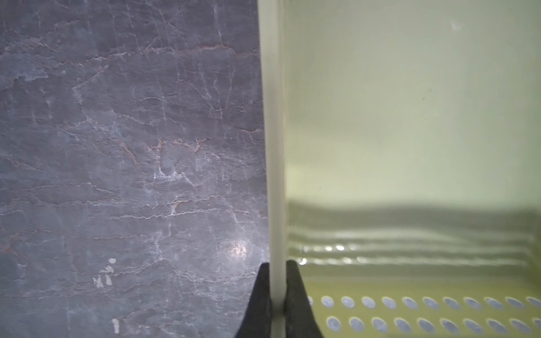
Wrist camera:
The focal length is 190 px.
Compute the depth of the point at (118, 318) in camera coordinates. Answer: 189 millimetres
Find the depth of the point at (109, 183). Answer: 164 millimetres
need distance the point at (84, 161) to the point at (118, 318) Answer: 149 millimetres
